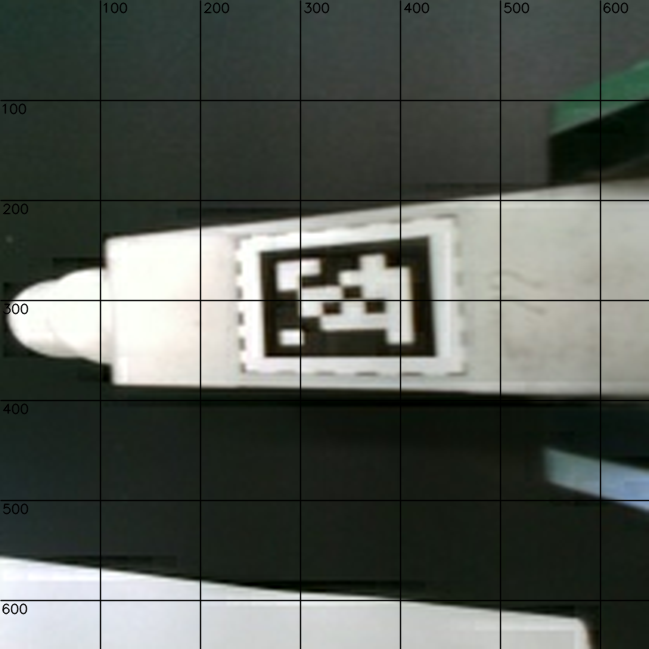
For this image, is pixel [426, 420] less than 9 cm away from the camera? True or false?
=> false
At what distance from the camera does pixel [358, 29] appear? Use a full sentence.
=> Looking through the camera, pixel [358, 29] is about 12.0 cm away.
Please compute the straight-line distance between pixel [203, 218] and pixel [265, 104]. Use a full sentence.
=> As the crow flies, pixel [203, 218] to pixel [265, 104] is 3.1 cm.
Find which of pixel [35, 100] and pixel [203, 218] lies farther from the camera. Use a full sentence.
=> Of the pair pixel [35, 100] and pixel [203, 218], the one farther out is pixel [35, 100].
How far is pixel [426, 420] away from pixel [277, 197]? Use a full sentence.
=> A string stretched from pixel [426, 420] to pixel [277, 197] would measure 6.0 cm.
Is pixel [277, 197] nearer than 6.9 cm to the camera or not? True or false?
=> false
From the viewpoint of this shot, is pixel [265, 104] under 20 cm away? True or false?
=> true
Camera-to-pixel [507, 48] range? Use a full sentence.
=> The distance between the lens and pixel [507, 48] is 10.8 cm.
